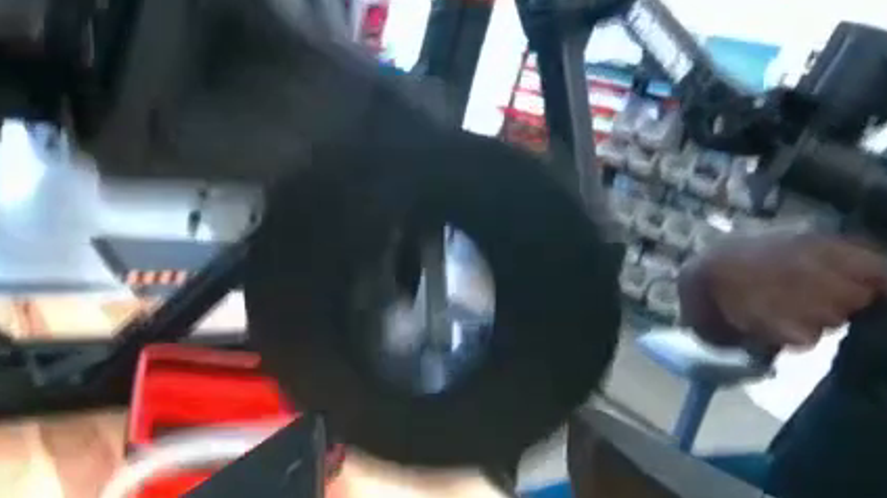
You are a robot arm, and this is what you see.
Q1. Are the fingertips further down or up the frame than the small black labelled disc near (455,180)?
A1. Down

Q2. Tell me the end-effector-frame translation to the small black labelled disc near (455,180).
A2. 2 millimeters to the right / 38 millimeters up / 23 millimeters forward

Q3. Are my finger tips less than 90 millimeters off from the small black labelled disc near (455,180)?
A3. Yes

